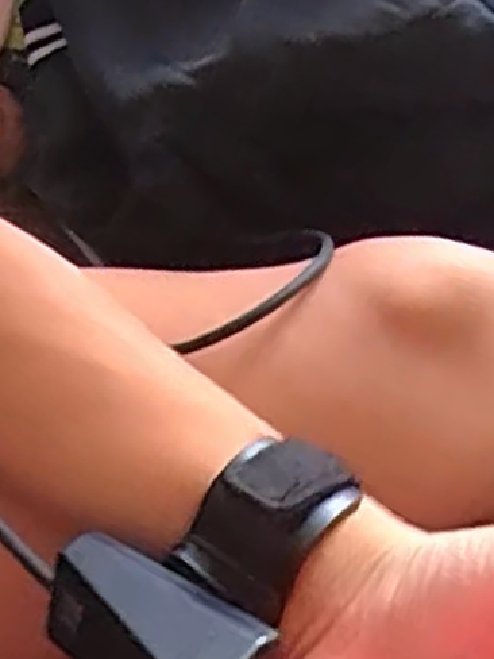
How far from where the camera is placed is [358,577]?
274 mm

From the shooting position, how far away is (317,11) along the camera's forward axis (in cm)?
43.6

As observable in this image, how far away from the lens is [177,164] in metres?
0.454

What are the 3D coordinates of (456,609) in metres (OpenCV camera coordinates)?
(0.051, 0.068, 0.251)

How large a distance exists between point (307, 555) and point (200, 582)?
3.1 centimetres

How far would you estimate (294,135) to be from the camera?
0.436m

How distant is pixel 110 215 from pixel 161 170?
0.045 m

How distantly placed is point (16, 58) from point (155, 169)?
4.85 inches

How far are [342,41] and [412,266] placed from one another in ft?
0.377

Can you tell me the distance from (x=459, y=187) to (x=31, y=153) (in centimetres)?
22.5

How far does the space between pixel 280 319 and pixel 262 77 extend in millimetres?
132

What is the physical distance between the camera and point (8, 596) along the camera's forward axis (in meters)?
0.368

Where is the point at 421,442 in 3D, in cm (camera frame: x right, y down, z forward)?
(6.5, 4.1, 37.5)

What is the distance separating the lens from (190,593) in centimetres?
27.3

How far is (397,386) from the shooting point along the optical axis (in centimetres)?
36.5

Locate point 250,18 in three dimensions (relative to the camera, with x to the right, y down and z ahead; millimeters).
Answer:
(1, -144, 445)

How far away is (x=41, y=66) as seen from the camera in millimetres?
507

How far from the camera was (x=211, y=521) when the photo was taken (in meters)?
0.287
